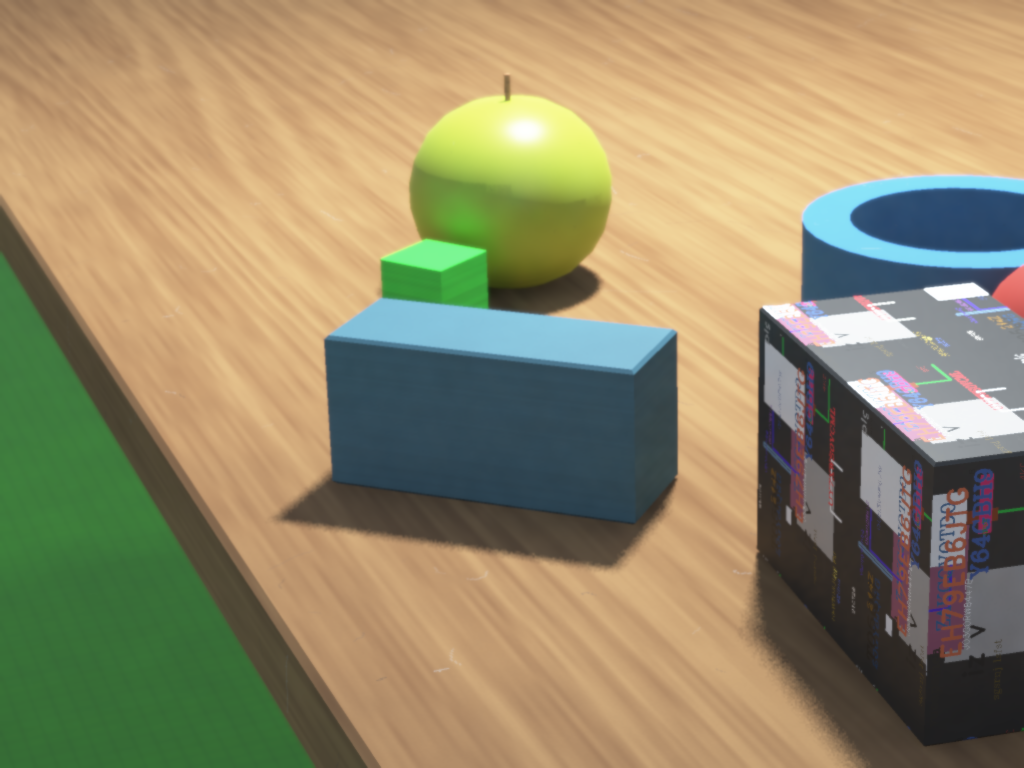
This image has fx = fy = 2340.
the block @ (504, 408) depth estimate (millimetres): 678
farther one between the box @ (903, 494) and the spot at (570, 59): spot at (570, 59)
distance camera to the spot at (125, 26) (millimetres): 1356
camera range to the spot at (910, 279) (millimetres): 743
